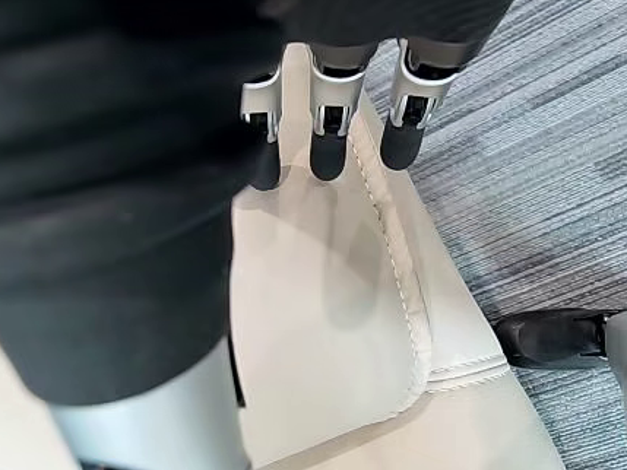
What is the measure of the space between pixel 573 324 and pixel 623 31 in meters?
0.378

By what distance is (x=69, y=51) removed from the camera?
4.2cm

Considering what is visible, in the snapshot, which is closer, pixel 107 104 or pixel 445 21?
pixel 107 104

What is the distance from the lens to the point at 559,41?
1.937ft

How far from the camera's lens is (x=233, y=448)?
2.81 inches

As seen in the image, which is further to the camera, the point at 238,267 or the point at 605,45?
the point at 605,45

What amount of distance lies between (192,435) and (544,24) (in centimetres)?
70.4

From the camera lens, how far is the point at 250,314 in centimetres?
16.0

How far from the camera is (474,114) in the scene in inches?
24.31

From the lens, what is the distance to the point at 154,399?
6.1 centimetres

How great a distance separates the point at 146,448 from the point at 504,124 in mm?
633

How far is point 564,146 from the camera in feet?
1.887

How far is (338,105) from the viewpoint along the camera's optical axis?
0.160 meters

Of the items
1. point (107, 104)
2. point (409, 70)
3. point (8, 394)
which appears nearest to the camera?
point (107, 104)

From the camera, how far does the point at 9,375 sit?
0.175 m

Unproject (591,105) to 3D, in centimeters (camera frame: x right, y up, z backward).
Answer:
(35.1, 16.5, -57.0)

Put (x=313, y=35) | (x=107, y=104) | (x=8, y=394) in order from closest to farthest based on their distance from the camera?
(x=107, y=104)
(x=313, y=35)
(x=8, y=394)

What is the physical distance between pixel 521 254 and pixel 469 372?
15.87 inches

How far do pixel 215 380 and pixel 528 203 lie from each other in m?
0.595

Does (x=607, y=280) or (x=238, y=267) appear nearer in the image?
(x=238, y=267)

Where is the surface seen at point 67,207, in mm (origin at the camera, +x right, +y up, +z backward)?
(-28, 3, -49)

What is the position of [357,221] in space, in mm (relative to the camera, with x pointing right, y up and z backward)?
(19, 6, -188)

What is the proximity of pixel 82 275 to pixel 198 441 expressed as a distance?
0.031m
